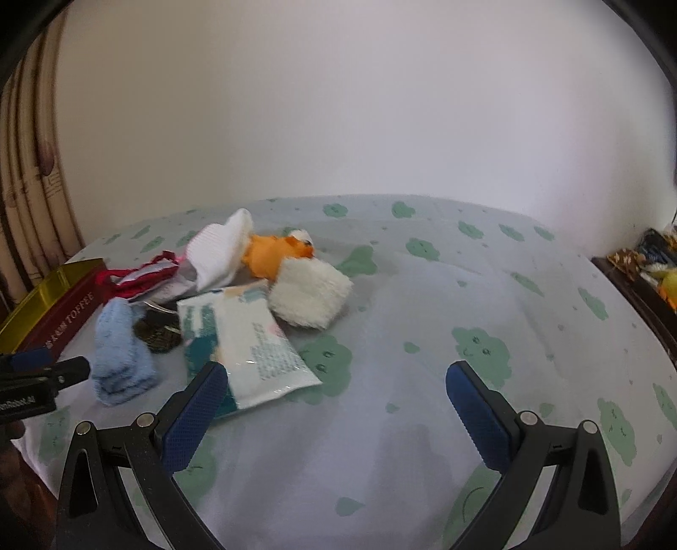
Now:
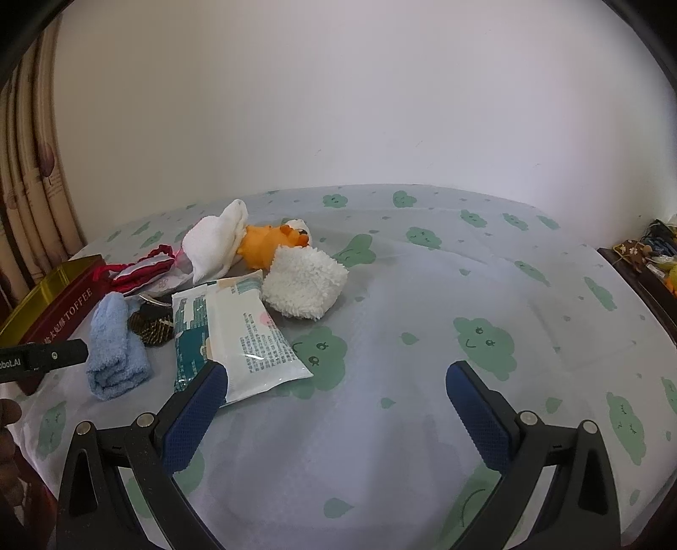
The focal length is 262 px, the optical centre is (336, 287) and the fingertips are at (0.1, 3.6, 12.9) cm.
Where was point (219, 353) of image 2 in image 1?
[229, 361]
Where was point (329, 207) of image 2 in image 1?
[330, 217]
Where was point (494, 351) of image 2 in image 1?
[491, 359]
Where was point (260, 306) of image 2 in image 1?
[268, 316]
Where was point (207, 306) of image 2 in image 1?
[215, 314]
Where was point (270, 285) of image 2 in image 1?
[278, 295]
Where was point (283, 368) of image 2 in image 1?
[293, 376]
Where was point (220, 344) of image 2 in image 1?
[230, 352]
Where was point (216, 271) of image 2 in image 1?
[221, 279]
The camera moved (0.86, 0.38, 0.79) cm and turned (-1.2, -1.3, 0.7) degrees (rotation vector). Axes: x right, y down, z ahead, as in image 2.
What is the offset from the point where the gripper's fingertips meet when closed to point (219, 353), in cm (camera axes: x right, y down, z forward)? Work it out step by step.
In image 1: (229, 361)
Lens distortion: too large to triangulate
Depth: about 14.1 cm
Right of the camera: about -7.0 cm
Down from the camera: about 3.9 cm
Offset = (right, down, depth) - fingertips = (-7.0, 3.9, 14.1) - (0.1, 3.6, 12.9) = (-7.1, 0.3, 1.2) cm
Between the fingers? no
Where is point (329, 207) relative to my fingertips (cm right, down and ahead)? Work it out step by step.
In image 1: (330, 217)
Lens distortion: small
Corrected for the turn = (330, 217) rotated by (1.2, 1.3, -0.7) degrees = (335, 211)
Parallax in x = 335 - 329 = 6 px, too small to triangulate
Depth: about 35.1 cm
Right of the camera: about -1.0 cm
Down from the camera: about -11.0 cm
Offset = (right, down, depth) - fingertips = (-1.0, -11.0, 35.1) - (0.1, 3.6, 12.9) = (-1.1, -14.6, 22.2) cm
Between the fingers? no
